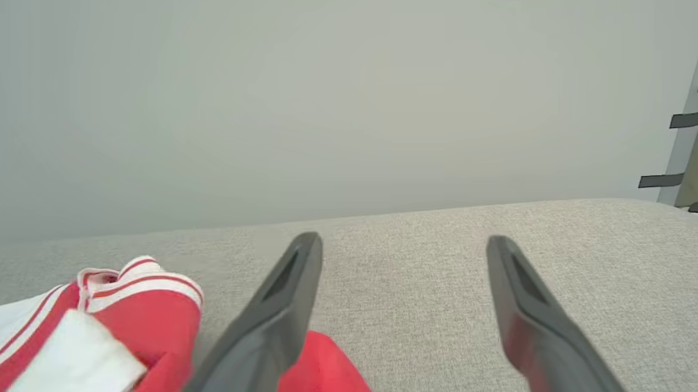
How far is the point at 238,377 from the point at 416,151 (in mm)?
536

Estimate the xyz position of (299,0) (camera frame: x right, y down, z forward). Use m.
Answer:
(-0.059, -0.235, 0.512)

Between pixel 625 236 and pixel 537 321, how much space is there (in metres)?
0.33

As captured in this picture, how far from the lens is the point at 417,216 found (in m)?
0.42

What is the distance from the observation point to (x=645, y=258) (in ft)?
1.01

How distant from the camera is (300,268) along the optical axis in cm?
9.5

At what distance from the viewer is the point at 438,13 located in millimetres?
502

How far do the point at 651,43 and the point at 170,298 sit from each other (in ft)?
1.96

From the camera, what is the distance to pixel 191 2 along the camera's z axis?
52.7cm

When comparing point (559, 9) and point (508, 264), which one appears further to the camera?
point (559, 9)

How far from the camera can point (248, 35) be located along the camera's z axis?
1.762ft

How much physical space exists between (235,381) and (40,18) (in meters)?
0.66

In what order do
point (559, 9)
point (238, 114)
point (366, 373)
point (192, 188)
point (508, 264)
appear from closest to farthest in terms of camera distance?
point (508, 264) < point (366, 373) < point (559, 9) < point (238, 114) < point (192, 188)

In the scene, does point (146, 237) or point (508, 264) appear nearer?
point (508, 264)

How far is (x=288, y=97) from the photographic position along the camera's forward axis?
56.9 centimetres

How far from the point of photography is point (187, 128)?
605 millimetres

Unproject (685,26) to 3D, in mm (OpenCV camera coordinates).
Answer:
(419, -213, 479)

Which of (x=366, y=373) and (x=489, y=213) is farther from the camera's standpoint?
(x=489, y=213)

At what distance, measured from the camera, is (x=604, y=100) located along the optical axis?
52.9 cm

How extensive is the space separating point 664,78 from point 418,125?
329mm

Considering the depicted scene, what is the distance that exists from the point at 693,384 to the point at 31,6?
75.9cm

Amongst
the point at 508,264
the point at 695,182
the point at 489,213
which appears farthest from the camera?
the point at 695,182

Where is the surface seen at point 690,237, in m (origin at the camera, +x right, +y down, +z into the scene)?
(0.298, 0.036, 0.333)
